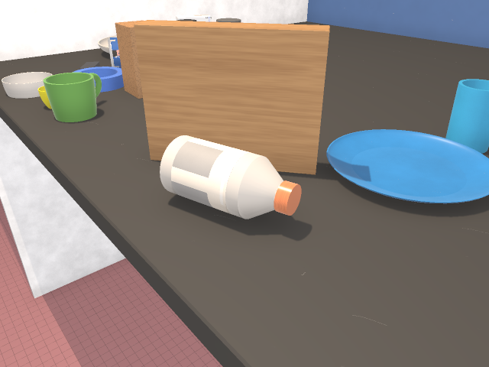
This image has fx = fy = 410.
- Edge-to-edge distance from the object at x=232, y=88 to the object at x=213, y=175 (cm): 3.4 centimeters
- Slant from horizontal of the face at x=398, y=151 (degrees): 0°
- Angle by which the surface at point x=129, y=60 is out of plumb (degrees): 0°
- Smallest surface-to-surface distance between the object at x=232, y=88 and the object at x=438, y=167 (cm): 1.1 centimeters
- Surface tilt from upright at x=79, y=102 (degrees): 5°
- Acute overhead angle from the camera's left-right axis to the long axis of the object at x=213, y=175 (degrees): 33°
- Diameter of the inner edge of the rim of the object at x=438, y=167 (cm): 19.1 centimeters
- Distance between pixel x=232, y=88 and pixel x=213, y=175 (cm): 12.3 centimeters
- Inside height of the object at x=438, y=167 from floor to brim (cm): 1.3 centimeters
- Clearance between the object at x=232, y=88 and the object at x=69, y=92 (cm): 17.0 centimeters
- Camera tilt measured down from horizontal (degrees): 29°
